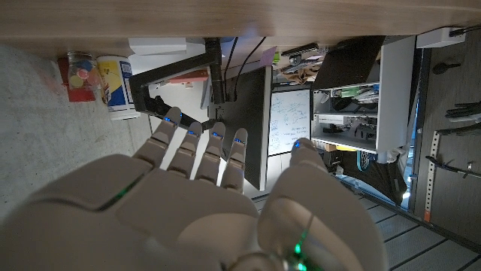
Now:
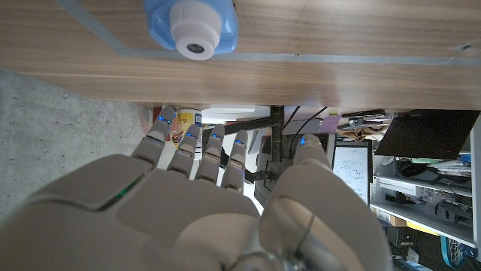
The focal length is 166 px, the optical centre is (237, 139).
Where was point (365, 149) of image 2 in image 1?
[307, 91]
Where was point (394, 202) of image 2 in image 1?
[329, 133]
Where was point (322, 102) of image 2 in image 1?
[255, 29]
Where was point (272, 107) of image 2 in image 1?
[207, 41]
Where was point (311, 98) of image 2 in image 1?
[242, 24]
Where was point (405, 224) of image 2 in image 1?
[335, 148]
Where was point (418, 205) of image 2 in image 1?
[344, 131]
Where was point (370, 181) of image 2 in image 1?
[311, 119]
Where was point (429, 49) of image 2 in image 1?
out of view
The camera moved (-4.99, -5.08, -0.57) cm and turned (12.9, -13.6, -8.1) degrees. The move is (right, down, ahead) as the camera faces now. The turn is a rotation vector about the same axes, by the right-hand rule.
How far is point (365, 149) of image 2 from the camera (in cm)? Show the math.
In image 1: (307, 91)
Lens distortion: small
With the camera's turn undone = (307, 91) rotated by (-12.9, 13.6, 8.1) degrees = (360, 140)
Parallax in y = 140 - 149 = -9 px, too small to triangulate
Depth by eye ≈ 208.0 cm
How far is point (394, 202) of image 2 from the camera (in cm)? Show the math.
In image 1: (329, 133)
Lens distortion: small
With the camera's turn undone = (329, 133) rotated by (-12.9, 13.6, 8.1) degrees = (391, 193)
Parallax in y = 193 - 202 = -9 px, too small to triangulate
Depth by eye ≈ 200.9 cm
